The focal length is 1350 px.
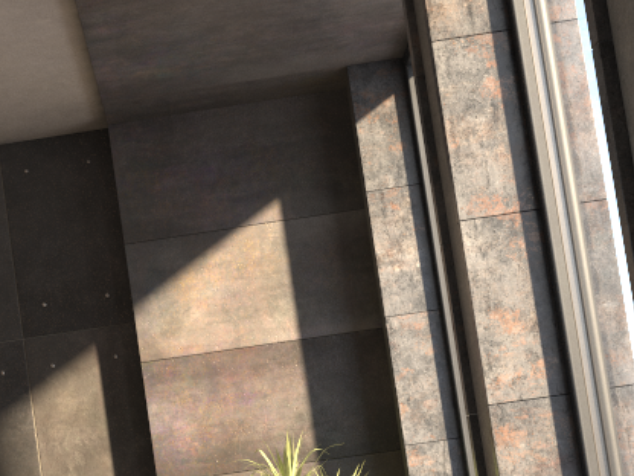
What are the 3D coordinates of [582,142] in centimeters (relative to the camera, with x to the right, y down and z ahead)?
(76, -26, 414)

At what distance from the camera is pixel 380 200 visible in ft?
21.2

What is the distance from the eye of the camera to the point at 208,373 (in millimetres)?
6572

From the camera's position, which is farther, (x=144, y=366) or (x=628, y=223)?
(x=144, y=366)

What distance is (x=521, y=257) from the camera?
4484 millimetres

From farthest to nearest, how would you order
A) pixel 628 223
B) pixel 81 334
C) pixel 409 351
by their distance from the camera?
pixel 81 334
pixel 409 351
pixel 628 223

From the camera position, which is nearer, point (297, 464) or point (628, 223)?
point (628, 223)

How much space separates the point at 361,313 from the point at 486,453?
2136 millimetres

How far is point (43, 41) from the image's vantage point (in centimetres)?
575

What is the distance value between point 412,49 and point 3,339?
2.84 metres

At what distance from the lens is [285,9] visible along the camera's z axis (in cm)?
578

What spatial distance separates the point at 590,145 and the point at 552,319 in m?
0.64

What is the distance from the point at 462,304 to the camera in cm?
474

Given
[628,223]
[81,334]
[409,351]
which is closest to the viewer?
[628,223]

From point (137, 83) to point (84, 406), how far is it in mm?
1621

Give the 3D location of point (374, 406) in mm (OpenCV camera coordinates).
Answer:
(280, 816, 6596)

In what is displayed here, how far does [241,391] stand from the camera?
6.57m

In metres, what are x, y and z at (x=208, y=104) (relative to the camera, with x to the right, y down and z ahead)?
(-0.54, -0.65, 6.78)

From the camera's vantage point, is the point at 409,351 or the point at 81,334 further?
the point at 81,334

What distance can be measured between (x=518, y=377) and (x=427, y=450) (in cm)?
191

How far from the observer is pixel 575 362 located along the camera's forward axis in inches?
172

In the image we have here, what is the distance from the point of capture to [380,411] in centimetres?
659

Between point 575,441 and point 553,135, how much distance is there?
3.15 feet
